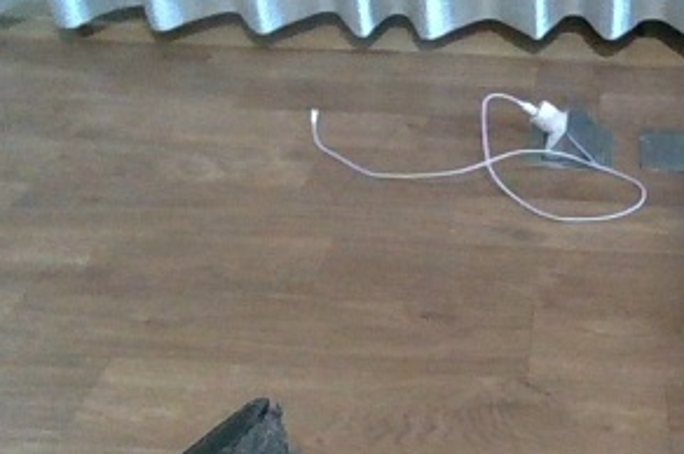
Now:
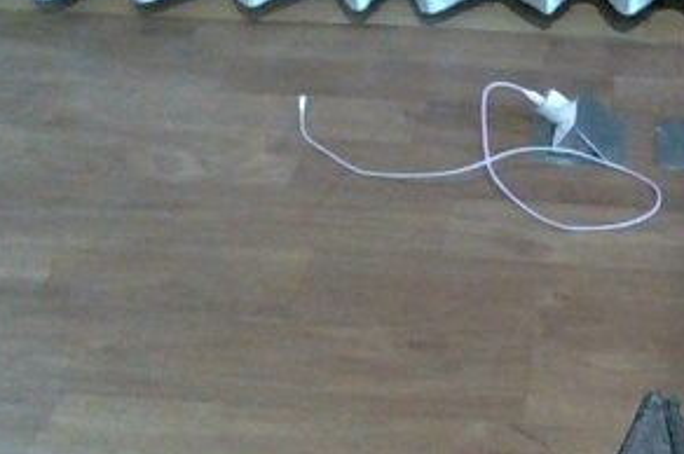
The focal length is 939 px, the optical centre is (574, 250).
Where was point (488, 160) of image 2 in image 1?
[488, 161]
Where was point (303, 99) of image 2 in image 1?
[314, 113]
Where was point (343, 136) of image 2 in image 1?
[353, 145]
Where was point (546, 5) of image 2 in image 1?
[536, 32]
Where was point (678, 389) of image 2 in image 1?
[665, 349]
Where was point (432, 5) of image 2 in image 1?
[431, 32]
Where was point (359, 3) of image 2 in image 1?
[363, 30]
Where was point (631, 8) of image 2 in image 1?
[613, 33]
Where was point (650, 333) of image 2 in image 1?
[640, 307]
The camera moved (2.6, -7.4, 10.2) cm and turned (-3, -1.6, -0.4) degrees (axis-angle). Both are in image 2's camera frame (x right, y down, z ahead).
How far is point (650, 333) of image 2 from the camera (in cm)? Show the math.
Same point in image 1: (640, 307)
Lens distortion: small
Without the rotation = (640, 307) rotated by (3, 1.6, 0.4) degrees = (666, 258)
Disparity in y = 258 - 333 = -75 px
Pixels from centre = 258 - 250 = 8 px
Depth = (focal length × move down - pixels from centre × move ahead) / disparity = (939 × (-7.4) - 8 × 10.2) / (-75) = (-6948.6 - 81.6) / (-75) = -7030.2 / (-75) = 93.7 cm
